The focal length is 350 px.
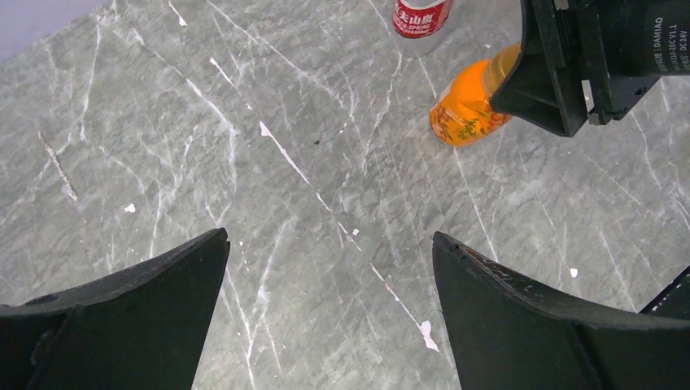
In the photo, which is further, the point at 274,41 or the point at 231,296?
the point at 274,41

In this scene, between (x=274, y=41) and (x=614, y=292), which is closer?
(x=614, y=292)

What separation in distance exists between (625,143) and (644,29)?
31.4 cm

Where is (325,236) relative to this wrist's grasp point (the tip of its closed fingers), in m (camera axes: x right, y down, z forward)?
(-0.015, 0.027, 0.245)

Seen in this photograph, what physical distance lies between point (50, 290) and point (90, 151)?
0.533 ft

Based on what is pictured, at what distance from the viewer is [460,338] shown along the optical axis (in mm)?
114

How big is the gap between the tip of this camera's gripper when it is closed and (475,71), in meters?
0.239

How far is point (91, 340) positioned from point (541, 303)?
0.096 m

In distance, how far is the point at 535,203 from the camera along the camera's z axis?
0.403 m

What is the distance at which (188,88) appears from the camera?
1.435 ft

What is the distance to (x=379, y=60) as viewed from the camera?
1.465 feet

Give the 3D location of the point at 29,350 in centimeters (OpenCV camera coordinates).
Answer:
(-5.1, 2.5, 5.6)

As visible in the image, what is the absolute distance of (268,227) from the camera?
0.396 metres

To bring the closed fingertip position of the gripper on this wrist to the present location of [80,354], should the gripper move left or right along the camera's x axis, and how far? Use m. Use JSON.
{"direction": "left", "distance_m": 0.044}

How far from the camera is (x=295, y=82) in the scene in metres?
0.439

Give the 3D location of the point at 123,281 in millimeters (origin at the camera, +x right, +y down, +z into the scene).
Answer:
(-56, 21, 88)

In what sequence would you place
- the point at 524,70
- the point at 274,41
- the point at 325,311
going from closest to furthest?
1. the point at 524,70
2. the point at 325,311
3. the point at 274,41

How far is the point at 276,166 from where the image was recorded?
1.356 ft

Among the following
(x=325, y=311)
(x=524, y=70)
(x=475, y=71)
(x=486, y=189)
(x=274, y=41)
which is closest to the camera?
(x=524, y=70)

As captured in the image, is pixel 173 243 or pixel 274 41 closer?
pixel 173 243

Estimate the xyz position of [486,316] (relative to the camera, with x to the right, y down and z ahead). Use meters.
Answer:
(0.038, 0.032, 0.093)

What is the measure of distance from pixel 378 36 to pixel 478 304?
0.429 metres

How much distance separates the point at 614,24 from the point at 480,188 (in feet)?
0.796

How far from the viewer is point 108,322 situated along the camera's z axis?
0.074 meters

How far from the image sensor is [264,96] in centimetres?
43.5

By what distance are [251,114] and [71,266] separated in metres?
0.264

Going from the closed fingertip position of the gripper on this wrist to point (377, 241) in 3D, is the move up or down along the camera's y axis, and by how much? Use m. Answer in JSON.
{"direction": "down", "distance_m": 0.032}
